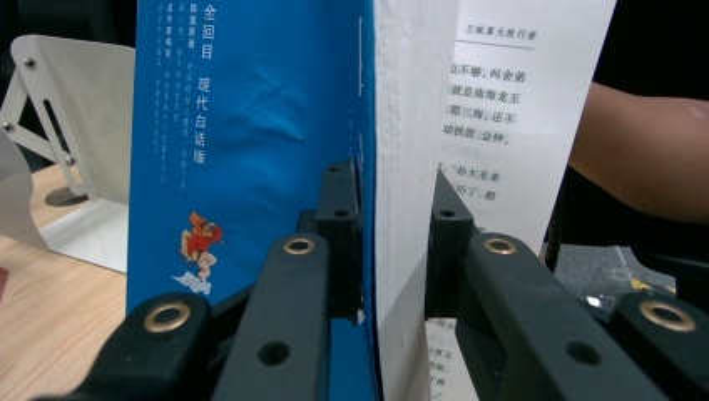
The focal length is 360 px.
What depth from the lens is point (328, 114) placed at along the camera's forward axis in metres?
0.153

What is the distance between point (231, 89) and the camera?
0.161m

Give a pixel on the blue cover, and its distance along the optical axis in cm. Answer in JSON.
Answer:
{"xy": [249, 126], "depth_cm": 16.1}

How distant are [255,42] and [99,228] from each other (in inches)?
12.30

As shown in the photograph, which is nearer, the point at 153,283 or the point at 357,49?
the point at 357,49

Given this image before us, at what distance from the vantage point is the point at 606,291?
1.247m

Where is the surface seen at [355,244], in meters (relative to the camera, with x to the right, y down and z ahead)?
(0.000, 0.010, 0.083)

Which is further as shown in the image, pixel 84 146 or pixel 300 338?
pixel 84 146

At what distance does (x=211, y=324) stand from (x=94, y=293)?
0.304 m

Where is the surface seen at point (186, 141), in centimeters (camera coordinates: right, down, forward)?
(-7.8, -2.8, 16.8)

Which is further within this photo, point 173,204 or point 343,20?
point 173,204

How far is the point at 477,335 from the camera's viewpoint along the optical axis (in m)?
0.074

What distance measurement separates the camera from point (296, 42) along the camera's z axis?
0.149m

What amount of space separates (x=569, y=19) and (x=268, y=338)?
0.169m

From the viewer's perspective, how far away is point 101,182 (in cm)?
39.1

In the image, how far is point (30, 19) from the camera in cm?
164.8

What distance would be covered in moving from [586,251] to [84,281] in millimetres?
1610

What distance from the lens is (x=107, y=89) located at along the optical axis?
1.057 ft

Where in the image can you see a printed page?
(519,117)
